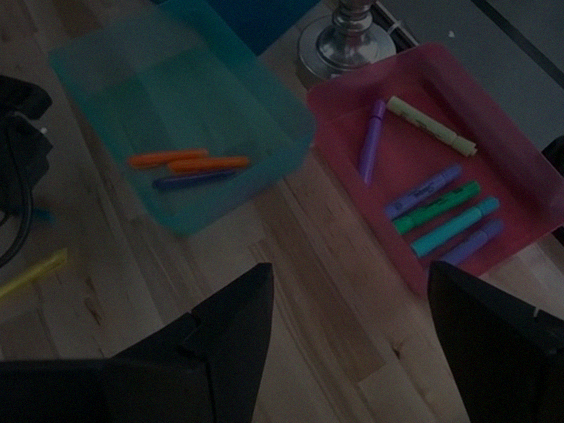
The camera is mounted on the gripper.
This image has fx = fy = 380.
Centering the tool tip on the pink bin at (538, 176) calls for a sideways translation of 0.23 meters to the right.
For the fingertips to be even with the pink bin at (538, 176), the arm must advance 0.30 meters.
